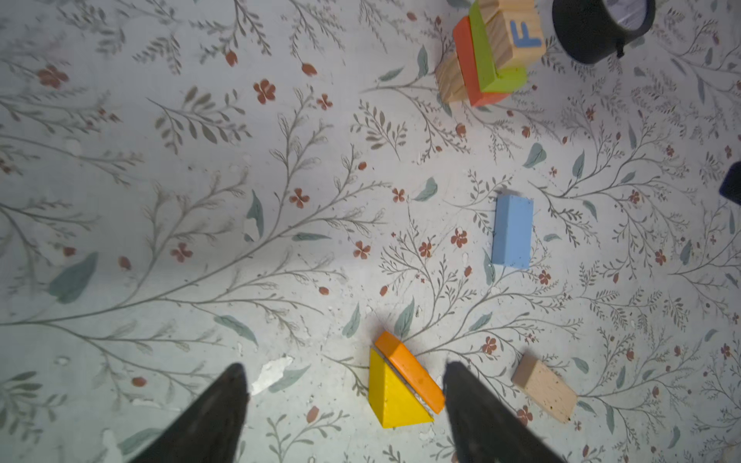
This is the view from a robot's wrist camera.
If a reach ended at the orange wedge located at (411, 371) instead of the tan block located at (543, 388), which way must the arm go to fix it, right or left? right
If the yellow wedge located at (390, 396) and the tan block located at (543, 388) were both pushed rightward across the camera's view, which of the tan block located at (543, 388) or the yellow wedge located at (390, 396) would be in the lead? the tan block
